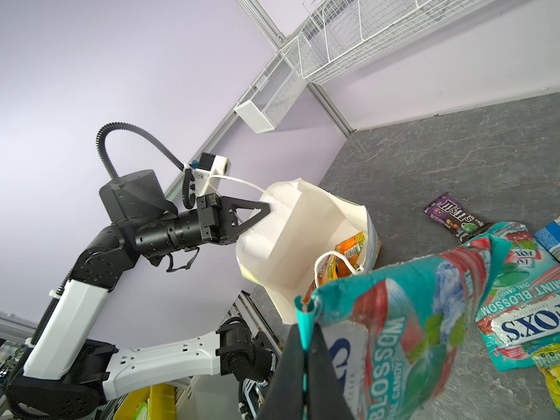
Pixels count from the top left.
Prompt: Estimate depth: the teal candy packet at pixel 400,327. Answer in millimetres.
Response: 94 millimetres.

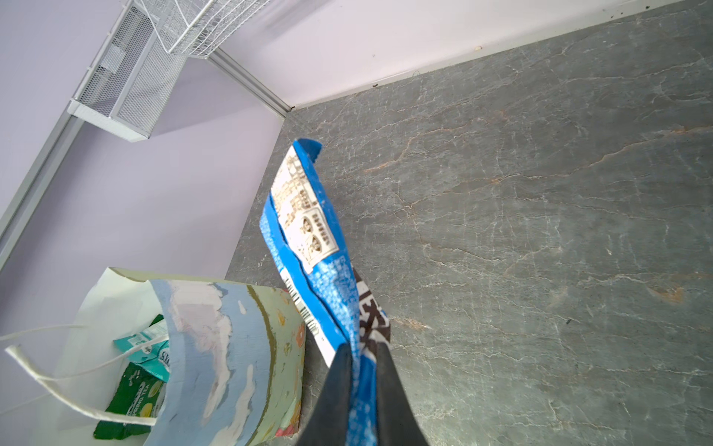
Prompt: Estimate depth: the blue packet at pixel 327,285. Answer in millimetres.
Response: 95 millimetres.

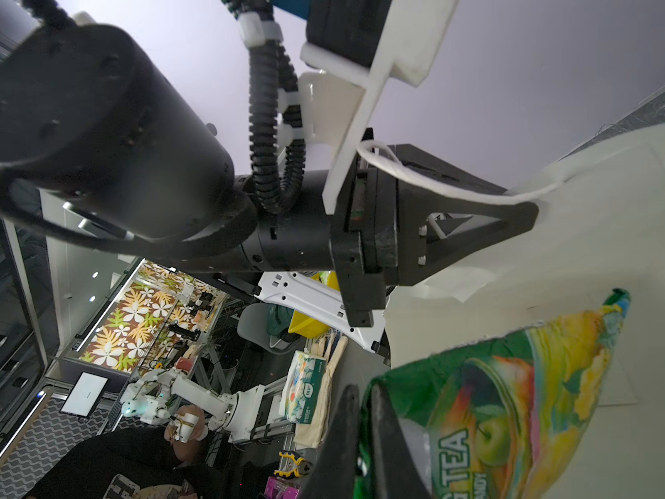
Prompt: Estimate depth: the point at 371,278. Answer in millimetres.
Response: 133 millimetres.

